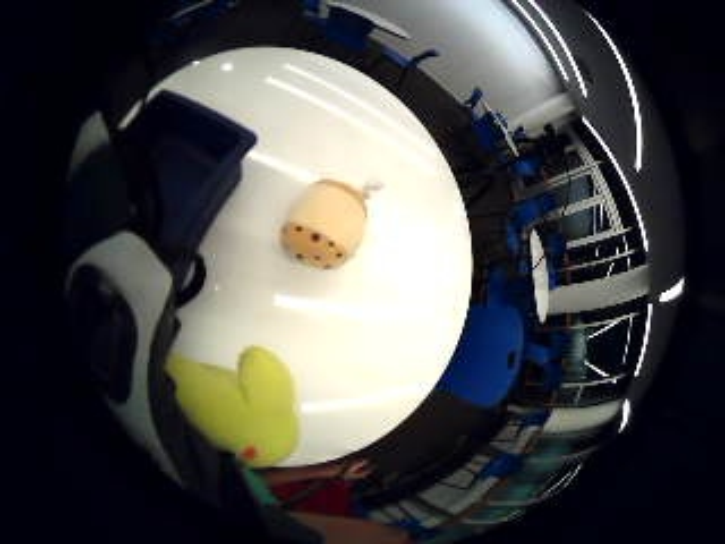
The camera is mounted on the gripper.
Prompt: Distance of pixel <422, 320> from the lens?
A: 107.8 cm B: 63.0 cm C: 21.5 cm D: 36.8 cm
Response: D

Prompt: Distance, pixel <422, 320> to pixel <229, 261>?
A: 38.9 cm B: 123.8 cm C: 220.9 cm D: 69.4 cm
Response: A

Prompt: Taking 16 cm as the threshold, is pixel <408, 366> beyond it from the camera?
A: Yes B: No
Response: A

